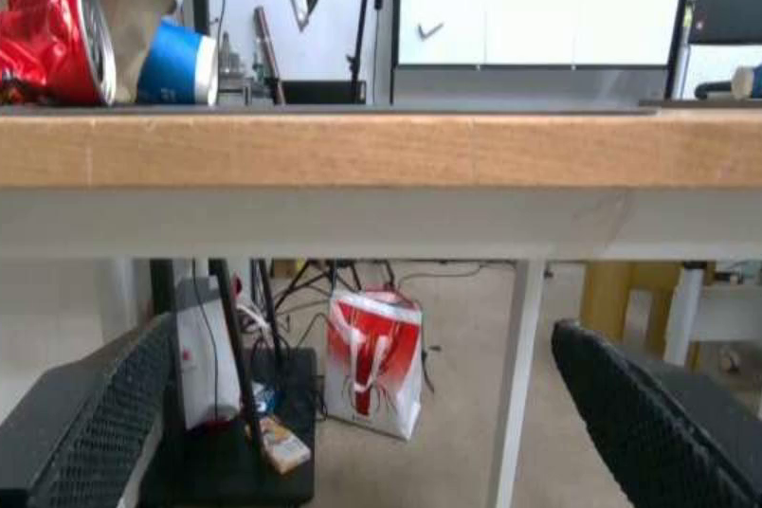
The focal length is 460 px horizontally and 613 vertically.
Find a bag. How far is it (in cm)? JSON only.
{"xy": [372, 389], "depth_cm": 139.3}
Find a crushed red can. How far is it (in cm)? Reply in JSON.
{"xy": [44, 49], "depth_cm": 24.3}
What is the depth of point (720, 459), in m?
0.074
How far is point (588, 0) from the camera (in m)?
2.354
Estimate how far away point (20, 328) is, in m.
0.929
